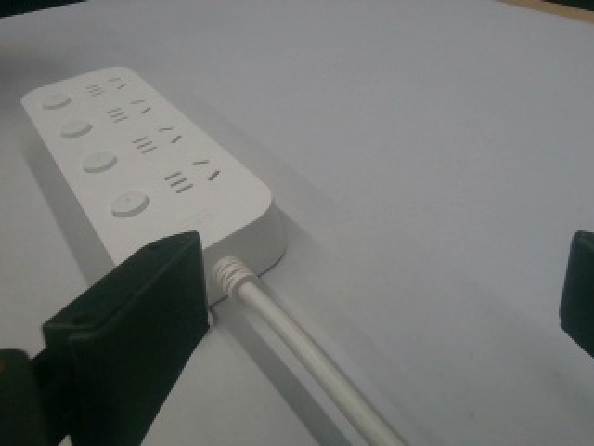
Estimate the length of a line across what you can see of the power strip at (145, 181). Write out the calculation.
Real size ≈ 6.7 cm
Opposite edges: (88, 215), (215, 142)
Size in pixels = √((215 − 88)² + (215 − 142)²) = 146 px
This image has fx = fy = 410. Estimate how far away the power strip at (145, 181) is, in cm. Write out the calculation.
Depth = focal length × real size / size in pixels = 410 × 6.7 / 146 = 18.8 cm
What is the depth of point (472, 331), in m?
0.158
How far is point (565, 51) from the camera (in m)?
0.345
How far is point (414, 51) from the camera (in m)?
0.356
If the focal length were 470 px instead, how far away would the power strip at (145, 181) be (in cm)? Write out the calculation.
Depth = focal length × real size / size in pixels = 470 × 6.7 / 146 = 21.6 cm
